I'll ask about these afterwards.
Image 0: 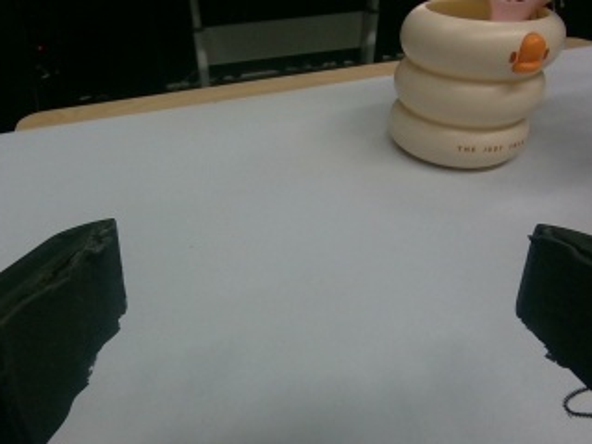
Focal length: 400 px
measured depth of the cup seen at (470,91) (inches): 10.1
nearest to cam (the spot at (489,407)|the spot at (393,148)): spot at (489,407)
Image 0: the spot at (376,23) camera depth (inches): 67.6
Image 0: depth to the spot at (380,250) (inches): 9.0
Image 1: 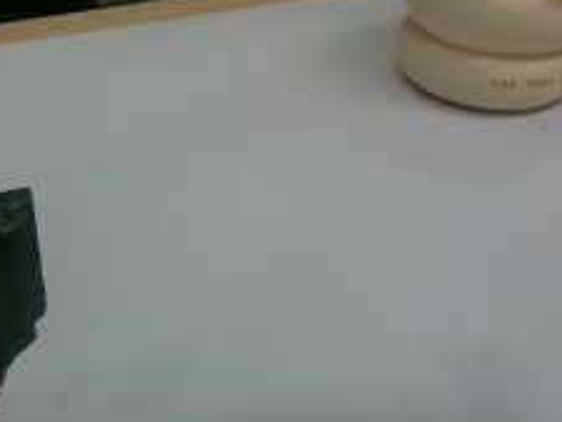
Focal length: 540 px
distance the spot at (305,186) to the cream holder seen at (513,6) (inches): 5.0
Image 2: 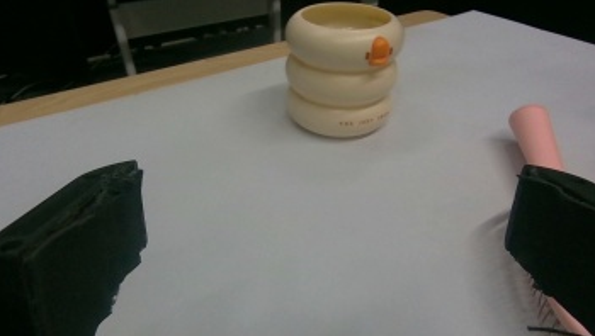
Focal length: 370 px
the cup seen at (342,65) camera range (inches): 11.4
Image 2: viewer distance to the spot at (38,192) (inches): 10.8
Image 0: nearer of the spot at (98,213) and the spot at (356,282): spot at (356,282)
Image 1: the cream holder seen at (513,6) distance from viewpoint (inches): 9.8
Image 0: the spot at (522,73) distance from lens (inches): 9.6
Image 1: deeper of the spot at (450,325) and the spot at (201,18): spot at (201,18)
